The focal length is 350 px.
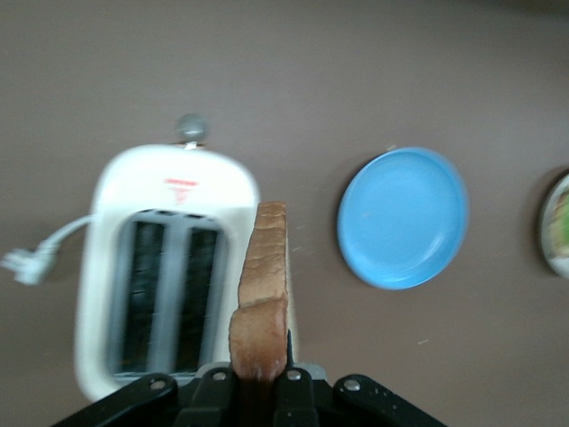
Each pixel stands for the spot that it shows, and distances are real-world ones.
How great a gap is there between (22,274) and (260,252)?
14.10 inches

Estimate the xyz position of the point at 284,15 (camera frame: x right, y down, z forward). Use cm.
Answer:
(0.1, -24.3, 42.7)

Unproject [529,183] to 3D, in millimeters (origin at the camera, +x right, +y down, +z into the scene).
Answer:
(403, -49, 563)

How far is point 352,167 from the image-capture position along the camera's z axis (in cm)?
47.8

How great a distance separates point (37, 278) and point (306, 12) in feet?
1.466

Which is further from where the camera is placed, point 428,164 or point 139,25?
point 428,164

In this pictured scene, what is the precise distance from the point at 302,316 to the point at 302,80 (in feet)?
1.040

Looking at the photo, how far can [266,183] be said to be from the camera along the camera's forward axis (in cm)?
45.0

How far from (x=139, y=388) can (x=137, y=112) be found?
1.174 feet

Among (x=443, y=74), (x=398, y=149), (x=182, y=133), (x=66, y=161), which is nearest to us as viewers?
(x=182, y=133)

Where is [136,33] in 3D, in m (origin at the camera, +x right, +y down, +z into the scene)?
(-0.165, -0.200, 0.389)

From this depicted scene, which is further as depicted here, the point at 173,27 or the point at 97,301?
the point at 173,27

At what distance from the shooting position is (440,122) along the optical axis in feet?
1.656

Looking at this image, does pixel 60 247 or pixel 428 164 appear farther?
pixel 428 164

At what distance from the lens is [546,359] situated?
0.629 m

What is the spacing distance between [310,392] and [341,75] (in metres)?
0.427

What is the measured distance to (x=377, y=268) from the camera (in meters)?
0.498

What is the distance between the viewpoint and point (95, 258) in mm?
257

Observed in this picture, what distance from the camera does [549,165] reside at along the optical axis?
0.569m

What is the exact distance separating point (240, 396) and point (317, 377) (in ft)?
0.097

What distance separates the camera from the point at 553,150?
0.567 m

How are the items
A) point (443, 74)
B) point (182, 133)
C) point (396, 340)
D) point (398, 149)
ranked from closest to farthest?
point (182, 133) < point (398, 149) < point (443, 74) < point (396, 340)

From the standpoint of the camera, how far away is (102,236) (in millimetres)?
256
